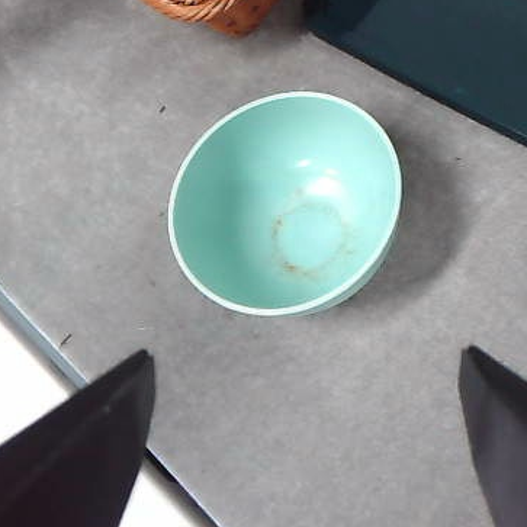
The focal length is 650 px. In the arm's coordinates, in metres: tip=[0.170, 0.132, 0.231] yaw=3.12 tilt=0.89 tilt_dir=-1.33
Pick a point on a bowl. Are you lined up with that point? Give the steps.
Bowl: at (288, 208)
Going straight down, the gripper lands at: (443, 482)
Gap right in the picture ≈ -0.075 m
Gap up in the picture ≈ 0.147 m
Picture right, in the arm's axes = (cos(yaw), sin(yaw)) = (cos(3.12), sin(3.12)) = (-1.000, 0.022)
Picture up, in the arm's axes = (-sin(yaw), cos(yaw)) = (-0.022, -1.000)
Move = gap right × picture right + gap up × picture up = -0.075 × (-1.000, 0.022) + 0.147 × (-0.022, -1.000) = (0.072, -0.149) m
Target = tip + move = (0.170, 0.132) + (0.072, -0.149) = (0.242, -0.017) m
Length of the move = √(0.072² + (-0.149)²) = 0.165 m
Lined up (within 0.02 m)? 0.165 ≥ 0.02, so no
